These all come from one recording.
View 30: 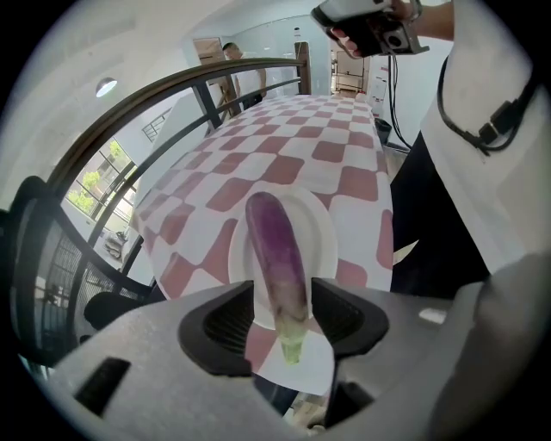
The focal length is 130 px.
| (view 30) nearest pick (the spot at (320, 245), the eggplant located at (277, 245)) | the eggplant located at (277, 245) |
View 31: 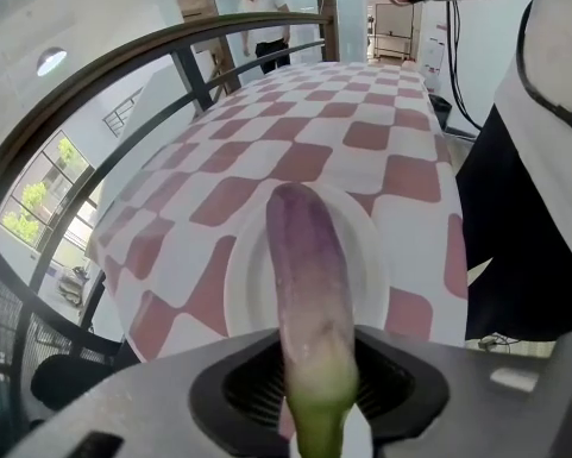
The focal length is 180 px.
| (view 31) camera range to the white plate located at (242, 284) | 0.148 m |
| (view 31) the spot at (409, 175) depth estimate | 0.183 m |
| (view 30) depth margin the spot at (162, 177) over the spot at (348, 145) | 0.076 m |
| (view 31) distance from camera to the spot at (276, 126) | 0.314 m |
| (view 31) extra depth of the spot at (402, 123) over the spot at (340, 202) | 0.085 m |
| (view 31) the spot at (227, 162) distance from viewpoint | 0.278 m |
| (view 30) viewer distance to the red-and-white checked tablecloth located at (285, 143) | 0.299 m |
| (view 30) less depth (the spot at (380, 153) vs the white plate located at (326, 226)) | the white plate located at (326, 226) |
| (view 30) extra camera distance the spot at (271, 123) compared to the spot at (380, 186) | 0.200 m |
